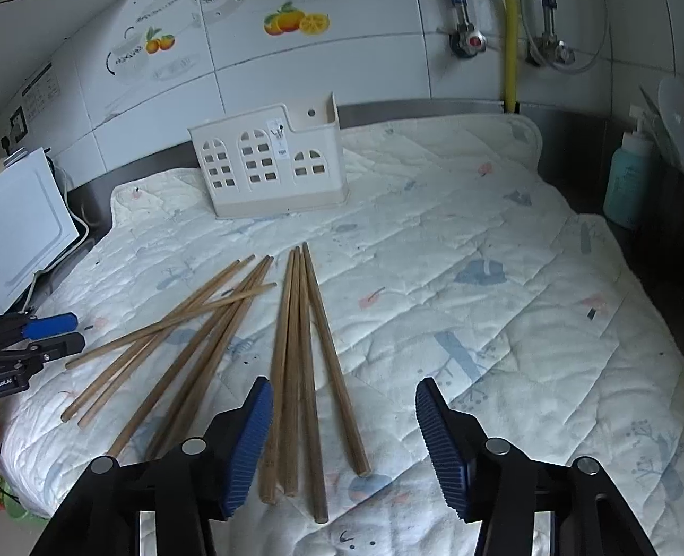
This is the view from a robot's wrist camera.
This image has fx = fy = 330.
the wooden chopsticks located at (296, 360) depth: 207 mm
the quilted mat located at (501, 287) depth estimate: 236 mm
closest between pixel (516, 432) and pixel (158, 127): Pixel (516, 432)
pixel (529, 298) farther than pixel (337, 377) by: 31 mm
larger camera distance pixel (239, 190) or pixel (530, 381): Pixel (239, 190)
